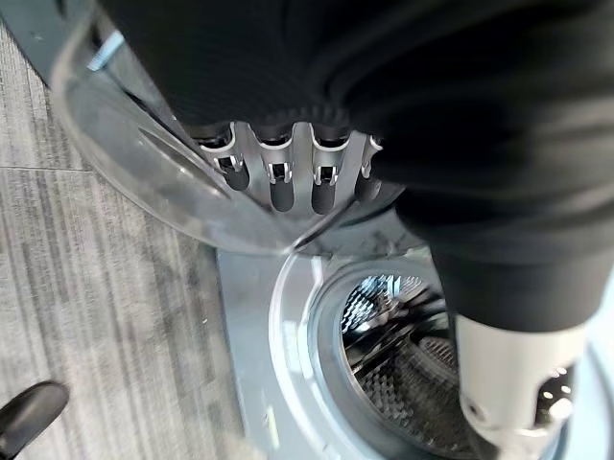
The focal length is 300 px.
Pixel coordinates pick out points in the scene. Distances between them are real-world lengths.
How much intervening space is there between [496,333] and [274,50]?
0.08 meters

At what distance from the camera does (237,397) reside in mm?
725

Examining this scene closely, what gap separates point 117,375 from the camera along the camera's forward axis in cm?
55.9

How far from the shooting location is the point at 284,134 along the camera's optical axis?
123mm

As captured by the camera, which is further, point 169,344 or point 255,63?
point 169,344

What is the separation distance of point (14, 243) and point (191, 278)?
280 mm

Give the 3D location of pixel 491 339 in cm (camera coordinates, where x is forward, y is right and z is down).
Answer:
(7.3, 4.3, 2.2)

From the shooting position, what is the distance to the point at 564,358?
6.8 cm

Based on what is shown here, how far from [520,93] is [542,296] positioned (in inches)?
1.61

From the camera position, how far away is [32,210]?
1.547 ft

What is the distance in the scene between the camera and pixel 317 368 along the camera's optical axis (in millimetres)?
524

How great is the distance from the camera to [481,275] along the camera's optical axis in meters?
0.07

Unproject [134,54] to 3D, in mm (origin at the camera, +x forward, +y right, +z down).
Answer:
(70, -41, -45)

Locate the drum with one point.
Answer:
(398, 355)

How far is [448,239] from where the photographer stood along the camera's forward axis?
67mm

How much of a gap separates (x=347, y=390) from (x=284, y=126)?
1.685 ft

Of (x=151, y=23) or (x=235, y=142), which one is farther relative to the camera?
(x=235, y=142)

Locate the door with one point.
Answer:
[144,164]

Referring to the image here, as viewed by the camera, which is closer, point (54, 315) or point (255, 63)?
point (255, 63)
